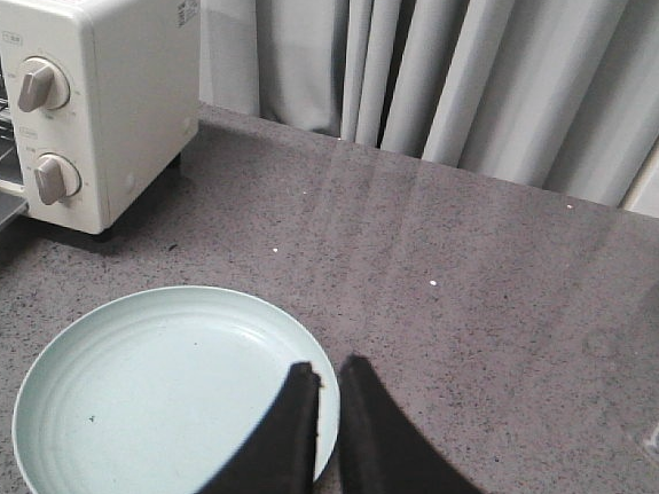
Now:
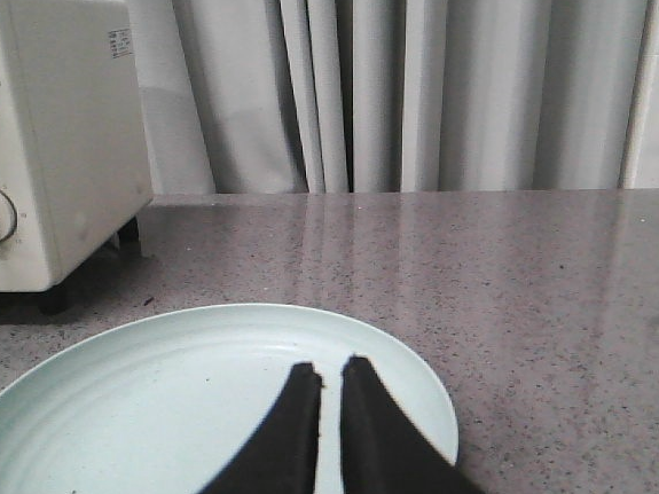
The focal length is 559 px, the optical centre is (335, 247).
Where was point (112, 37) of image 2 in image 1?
[182, 8]
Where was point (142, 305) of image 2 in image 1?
[167, 250]
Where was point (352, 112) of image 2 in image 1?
[397, 74]
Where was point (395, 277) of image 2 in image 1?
[368, 272]
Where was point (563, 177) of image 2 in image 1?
[573, 183]
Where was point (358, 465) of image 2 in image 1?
on the gripper
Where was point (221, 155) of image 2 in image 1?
[271, 79]
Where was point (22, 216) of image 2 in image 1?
[85, 184]
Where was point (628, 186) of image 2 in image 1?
[627, 208]
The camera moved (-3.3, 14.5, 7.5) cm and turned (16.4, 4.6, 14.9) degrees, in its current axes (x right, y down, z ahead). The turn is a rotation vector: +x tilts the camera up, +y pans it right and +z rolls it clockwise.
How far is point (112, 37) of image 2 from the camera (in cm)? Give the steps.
Match in image 1: (182, 8)
Lens distortion: small
Corrected for the turn = (182, 8) rotated by (-16.4, -4.6, -14.9) degrees = (110, 225)
Shift in y = 225 - 37 = 188 px
Pixels from centre = 225 - 247 = -22 px
Depth = (focal length * move down - pixels from centre * move ahead) / shift = (559 * 14.5 - (-22) * 7.5) / 188 = (8105.5 - (-165)) / 188 = 8270.5 / 188 = 44.0 cm
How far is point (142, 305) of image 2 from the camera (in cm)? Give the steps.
Match in image 1: (167, 250)
Lens distortion: small
Corrected for the turn = (167, 250) rotated by (-16.4, -4.6, -14.9) degrees = (135, 470)
Shift in y = 470 - 305 = 165 px
Pixels from centre = 470 - 247 = 223 px
Depth = (focal length * move down - pixels from centre * move ahead) / shift = (559 * 14.5 - 223 * 7.5) / 165 = (8105.5 - 1672.5) / 165 = 6433 / 165 = 39.0 cm
